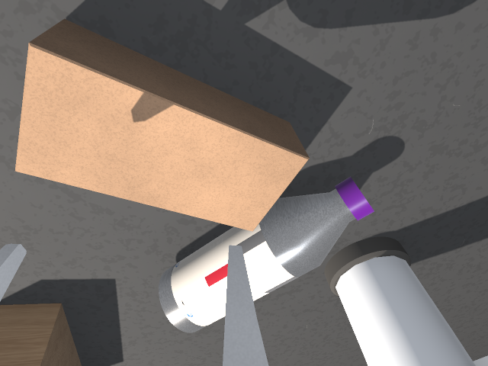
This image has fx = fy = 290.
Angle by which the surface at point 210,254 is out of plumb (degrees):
2
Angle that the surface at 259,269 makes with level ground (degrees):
33
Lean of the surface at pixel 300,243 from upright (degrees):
48
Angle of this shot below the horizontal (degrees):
49
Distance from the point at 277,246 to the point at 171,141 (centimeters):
10.6
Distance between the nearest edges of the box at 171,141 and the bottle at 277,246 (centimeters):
1.1
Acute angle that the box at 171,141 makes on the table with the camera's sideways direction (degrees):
29
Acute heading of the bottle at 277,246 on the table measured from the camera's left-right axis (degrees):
37
